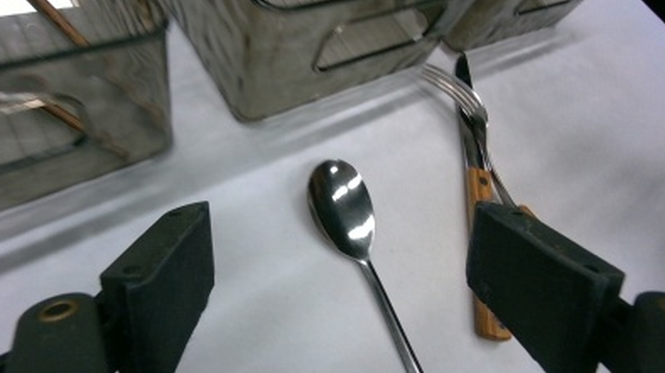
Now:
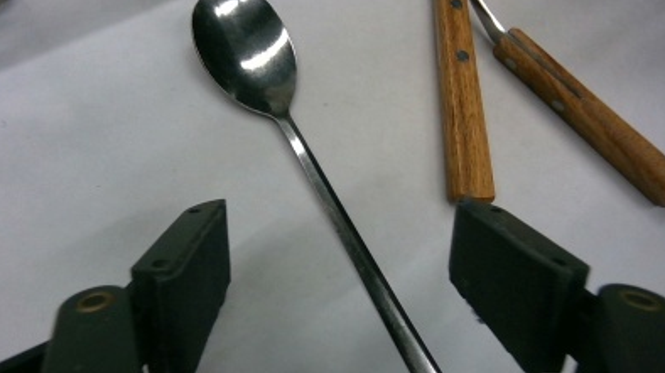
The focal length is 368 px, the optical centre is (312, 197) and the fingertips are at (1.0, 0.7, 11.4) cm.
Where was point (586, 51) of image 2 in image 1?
[568, 218]
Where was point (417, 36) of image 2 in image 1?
[454, 199]
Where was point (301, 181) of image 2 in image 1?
[376, 313]
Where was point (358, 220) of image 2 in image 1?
[415, 346]
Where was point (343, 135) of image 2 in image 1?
[405, 277]
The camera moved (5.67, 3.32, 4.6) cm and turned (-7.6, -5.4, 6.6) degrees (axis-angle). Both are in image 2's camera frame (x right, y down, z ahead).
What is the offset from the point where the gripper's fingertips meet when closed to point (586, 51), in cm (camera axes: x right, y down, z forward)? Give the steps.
Same point in image 1: (568, 218)
Lens distortion: small
Without the rotation = (568, 218) rotated by (7.6, 5.4, -6.6) degrees = (623, 135)
Shift in y = 135 - 51 = 84 px
Pixels from centre = 135 - 197 = -62 px
Depth = (focal length * move down - pixels from centre * move ahead) / shift = (368 * 3.32 - (-62) * 4.6) / 84 = (1221.76 - (-285.2)) / 84 = 1506.96 / 84 = 17.9 cm
Right of the camera ~ 13.5 cm
Down from the camera ~ -7.2 cm
Offset = (right, down, depth) - fingertips = (13.5, -7.2, 17.9) - (1.0, 0.7, 11.4) = (12.5, -7.9, 6.5) cm
If I closed now, would that point be between the fingertips? no
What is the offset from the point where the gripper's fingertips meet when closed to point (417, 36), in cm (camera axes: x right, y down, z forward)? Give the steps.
Same point in image 1: (454, 199)
Lens distortion: small
Without the rotation = (454, 199) rotated by (7.6, 5.4, -6.6) degrees = (494, 130)
Shift in y = 130 - 36 = 94 px
Pixels from centre = 130 - 197 = -67 px
Depth = (focal length * move down - pixels from centre * move ahead) / shift = (368 * 3.32 - (-67) * 4.6) / 94 = (1221.76 - (-308.2)) / 94 = 1529.96 / 94 = 16.3 cm
Right of the camera = (x - centre x) * depth / focal length = (417 - 312) * 16.3 / 368 = 4.7 cm
Down from the camera = (y - centre y) * depth / focal length = (36 - 197) * 16.3 / 368 = -7.1 cm
Offset = (right, down, depth) - fingertips = (4.7, -7.1, 16.3) - (1.0, 0.7, 11.4) = (3.7, -7.8, 4.9) cm
If I closed now, would that point be between the fingertips? no
